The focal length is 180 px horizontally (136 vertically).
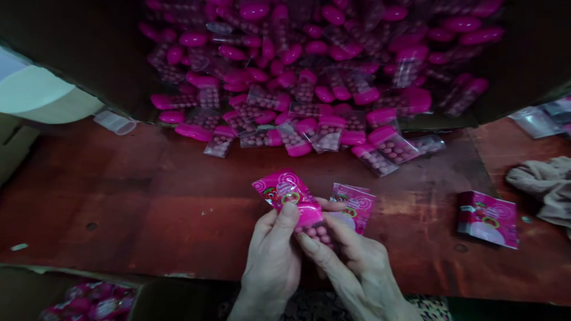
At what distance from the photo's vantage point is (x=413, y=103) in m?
0.252

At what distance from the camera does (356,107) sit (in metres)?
0.299

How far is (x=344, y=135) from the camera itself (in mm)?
274

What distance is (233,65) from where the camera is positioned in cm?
28.8

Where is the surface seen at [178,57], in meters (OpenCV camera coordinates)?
(-0.165, -0.210, 0.264)

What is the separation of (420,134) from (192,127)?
1.216 feet

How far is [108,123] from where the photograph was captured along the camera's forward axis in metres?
0.318

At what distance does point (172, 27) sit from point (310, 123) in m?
0.279

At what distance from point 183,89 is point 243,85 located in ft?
0.394

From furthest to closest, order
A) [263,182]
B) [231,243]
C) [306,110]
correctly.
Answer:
[306,110] > [231,243] > [263,182]

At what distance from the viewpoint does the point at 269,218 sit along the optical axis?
0.637ft

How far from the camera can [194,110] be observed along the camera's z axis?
0.315 metres

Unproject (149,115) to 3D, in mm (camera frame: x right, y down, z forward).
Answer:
(-231, -103, 298)

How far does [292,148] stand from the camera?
278 mm

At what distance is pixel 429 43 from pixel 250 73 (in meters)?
0.287

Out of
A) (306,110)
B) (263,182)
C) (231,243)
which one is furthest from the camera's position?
(306,110)

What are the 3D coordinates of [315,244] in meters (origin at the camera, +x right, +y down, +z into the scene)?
(0.028, 0.105, 0.179)

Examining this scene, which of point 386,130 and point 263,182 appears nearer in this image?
point 263,182

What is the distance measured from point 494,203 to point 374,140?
17.5 cm

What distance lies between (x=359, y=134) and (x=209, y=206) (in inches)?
10.14

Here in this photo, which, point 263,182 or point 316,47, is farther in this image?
point 316,47

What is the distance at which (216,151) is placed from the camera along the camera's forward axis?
28.7cm

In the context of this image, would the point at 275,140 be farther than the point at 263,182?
Yes
